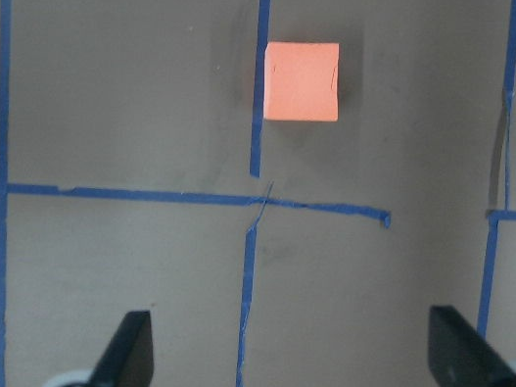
The side-to-side move that centers the gripper on the orange block is 1.0 inches to the right.
In camera coordinates, the orange block has a depth of 14.7 inches.
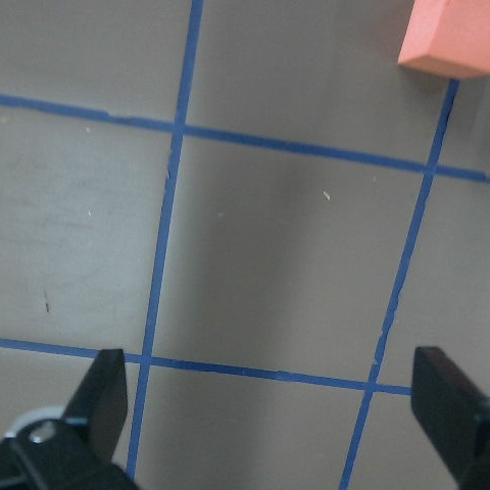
The side-to-side move that centers the gripper on the orange block is 6.1 inches to the right.
In camera coordinates, the orange block has a depth of 14.5 inches.
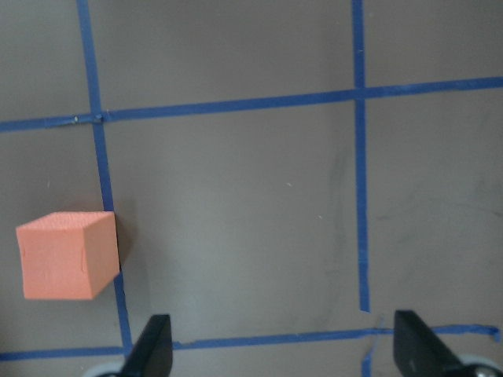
The side-to-side move that centers the gripper on the orange block is 6.5 inches to the left.
In camera coordinates, the orange block has a depth of 11.8 inches.
